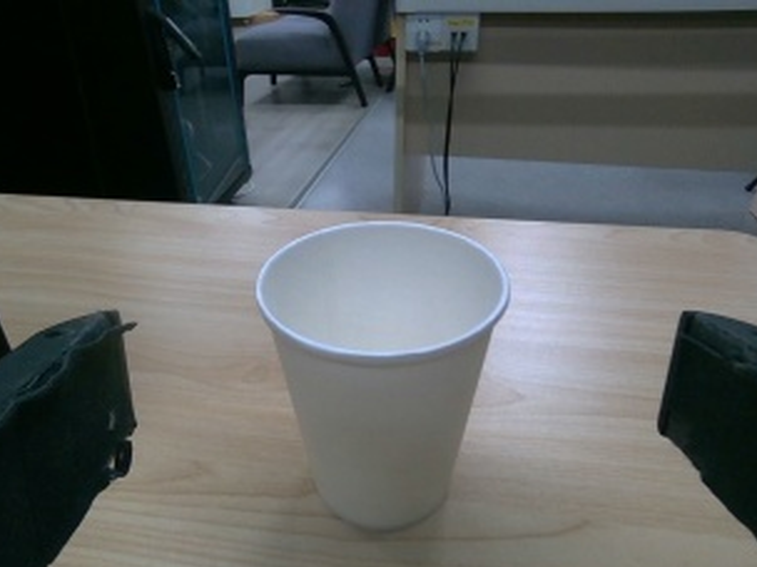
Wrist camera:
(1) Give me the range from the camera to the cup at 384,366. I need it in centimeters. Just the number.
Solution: 13.7
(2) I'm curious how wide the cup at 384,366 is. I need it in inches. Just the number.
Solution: 2.4
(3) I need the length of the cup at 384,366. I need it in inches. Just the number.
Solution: 4.0
